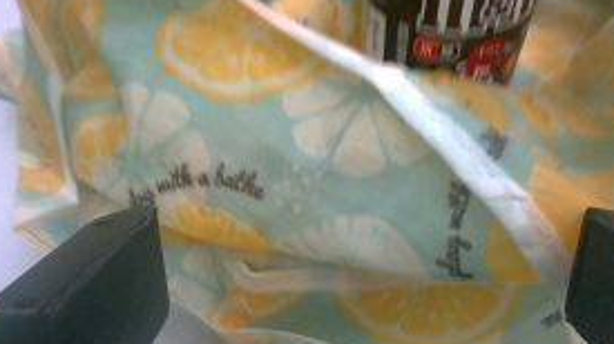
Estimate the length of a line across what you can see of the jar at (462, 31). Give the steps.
Physical size ≈ 5.6 cm
Edges: (367, 31), (525, 31)
Apparent size = 525 - 367 = 158 px
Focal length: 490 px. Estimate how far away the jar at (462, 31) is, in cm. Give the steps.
Distance from the camera = focal length * physical size / apparent size = 490 * 5.6 / 158 = 17.4 cm
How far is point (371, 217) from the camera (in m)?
0.114
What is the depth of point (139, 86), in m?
0.126
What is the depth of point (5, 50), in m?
0.184
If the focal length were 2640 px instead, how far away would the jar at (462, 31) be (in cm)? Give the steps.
Distance from the camera = focal length * physical size / apparent size = 2640 * 5.6 / 158 = 93.6 cm
